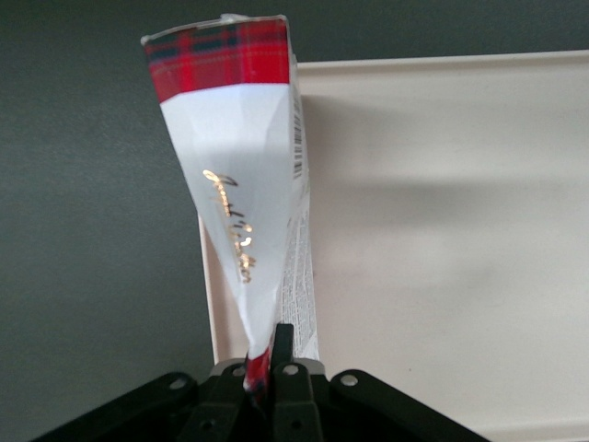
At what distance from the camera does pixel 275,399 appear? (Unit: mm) around 98 mm
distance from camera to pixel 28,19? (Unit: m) around 0.202 m
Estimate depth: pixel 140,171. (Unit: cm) around 22.0 cm
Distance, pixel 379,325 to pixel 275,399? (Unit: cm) around 16.0 cm
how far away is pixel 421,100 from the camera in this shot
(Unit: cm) around 21.9 cm
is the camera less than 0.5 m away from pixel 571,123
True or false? true
